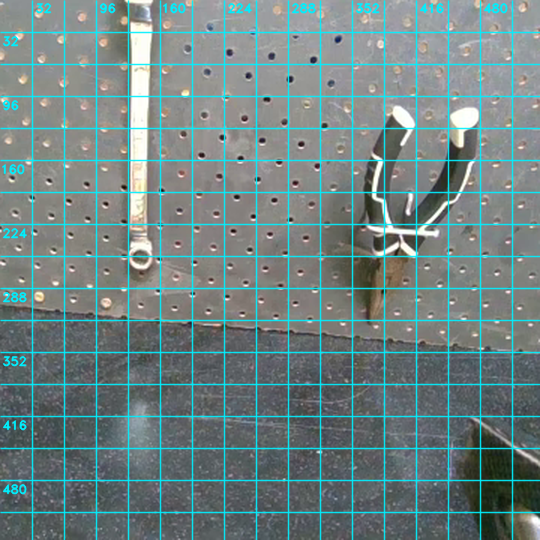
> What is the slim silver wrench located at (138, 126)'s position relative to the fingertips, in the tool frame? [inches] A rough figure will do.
3 inches to the left, 1 inch up, 10 inches forward
